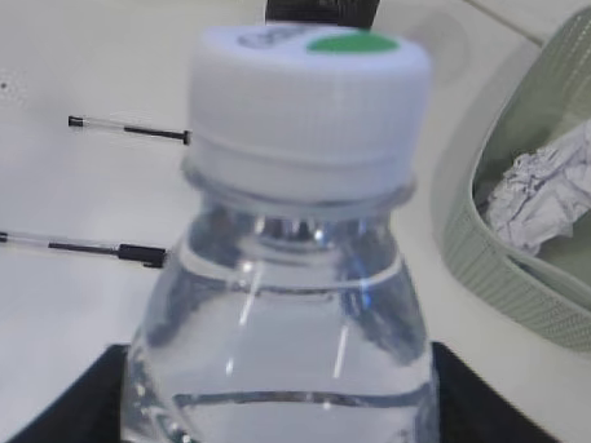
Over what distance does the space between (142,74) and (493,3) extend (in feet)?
0.979

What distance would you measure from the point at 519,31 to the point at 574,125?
9.8 centimetres

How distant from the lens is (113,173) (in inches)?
17.61

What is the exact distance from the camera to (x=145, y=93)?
0.479 metres

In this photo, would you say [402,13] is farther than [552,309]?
Yes

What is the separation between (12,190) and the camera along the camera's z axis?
0.435 m

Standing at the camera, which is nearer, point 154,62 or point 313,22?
point 313,22

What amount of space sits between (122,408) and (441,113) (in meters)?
0.433

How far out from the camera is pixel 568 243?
452mm

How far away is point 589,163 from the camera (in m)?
0.424

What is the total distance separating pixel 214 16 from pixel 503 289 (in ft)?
1.023

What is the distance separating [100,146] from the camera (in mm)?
456

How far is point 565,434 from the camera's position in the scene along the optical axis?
0.396 m

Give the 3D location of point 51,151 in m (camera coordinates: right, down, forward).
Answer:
(-0.174, -0.050, 0.451)

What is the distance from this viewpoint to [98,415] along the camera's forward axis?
3.53 inches

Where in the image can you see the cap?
(308,79)

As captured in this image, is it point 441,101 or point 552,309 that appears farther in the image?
point 441,101

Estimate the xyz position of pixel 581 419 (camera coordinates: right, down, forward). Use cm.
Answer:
(17.7, 12.3, 40.1)
